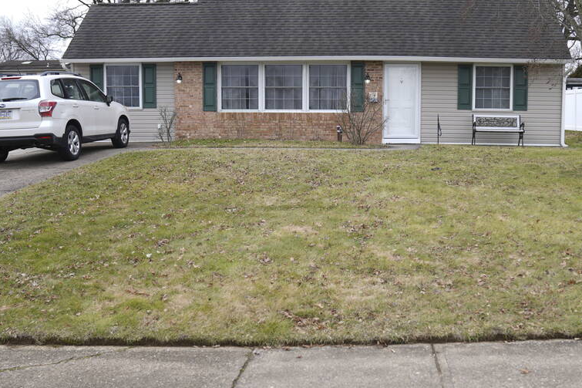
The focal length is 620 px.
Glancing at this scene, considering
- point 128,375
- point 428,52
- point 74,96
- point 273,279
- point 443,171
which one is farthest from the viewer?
point 428,52

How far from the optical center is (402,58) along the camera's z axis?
59.3 ft

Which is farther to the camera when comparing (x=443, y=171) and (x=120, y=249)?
(x=443, y=171)

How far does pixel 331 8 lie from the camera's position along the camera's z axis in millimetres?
20218

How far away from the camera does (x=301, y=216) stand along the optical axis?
325 inches

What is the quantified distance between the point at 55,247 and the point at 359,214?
12.3 ft

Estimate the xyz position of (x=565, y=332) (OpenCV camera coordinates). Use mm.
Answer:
(2208, 1112, 4778)

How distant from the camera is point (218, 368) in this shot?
4563 millimetres

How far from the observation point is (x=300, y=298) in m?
5.77

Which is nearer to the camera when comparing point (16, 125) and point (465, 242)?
point (465, 242)

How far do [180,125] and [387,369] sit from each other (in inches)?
645

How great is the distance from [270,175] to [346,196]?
75.8 inches

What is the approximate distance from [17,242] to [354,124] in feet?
37.6

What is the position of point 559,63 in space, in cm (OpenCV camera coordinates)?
(801, -390, 1779)

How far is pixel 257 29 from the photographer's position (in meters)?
19.8

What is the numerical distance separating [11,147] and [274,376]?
33.5ft

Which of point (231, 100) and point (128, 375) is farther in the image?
point (231, 100)

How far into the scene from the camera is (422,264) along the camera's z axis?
6.42m

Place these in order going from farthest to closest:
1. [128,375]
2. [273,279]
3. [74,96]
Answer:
[74,96], [273,279], [128,375]

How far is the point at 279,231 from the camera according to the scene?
25.1 feet

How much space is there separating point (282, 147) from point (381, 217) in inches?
276

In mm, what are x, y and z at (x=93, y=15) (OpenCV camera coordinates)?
(-6685, -6080, 21831)

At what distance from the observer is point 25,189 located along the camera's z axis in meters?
10.2
